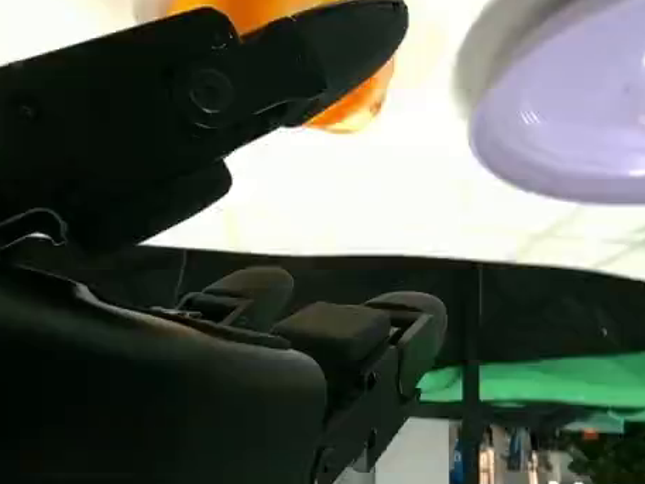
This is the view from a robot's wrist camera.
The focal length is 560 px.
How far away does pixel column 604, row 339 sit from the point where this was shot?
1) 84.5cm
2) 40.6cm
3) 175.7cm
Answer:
1)
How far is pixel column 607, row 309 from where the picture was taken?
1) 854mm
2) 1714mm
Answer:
1)
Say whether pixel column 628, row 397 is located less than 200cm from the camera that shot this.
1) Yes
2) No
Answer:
1)
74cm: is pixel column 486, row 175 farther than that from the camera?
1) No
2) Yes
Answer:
1)
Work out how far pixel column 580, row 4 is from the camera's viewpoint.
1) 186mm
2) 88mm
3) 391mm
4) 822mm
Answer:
1)
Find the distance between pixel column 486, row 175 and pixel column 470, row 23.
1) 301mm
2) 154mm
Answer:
2)
